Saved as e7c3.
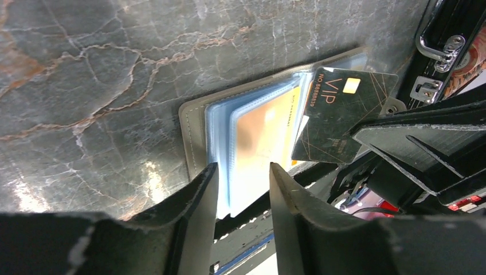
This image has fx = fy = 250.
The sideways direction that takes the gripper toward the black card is right.
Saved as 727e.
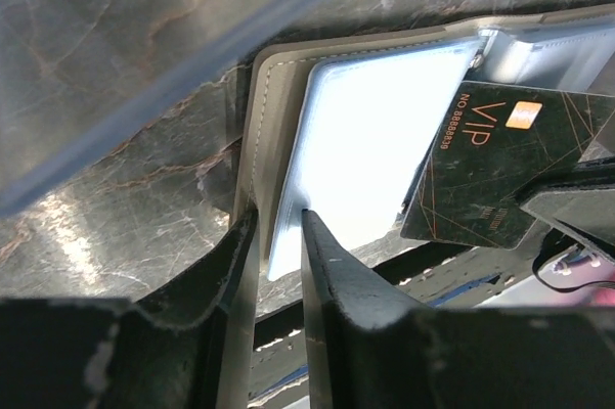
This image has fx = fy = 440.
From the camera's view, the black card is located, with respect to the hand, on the right.
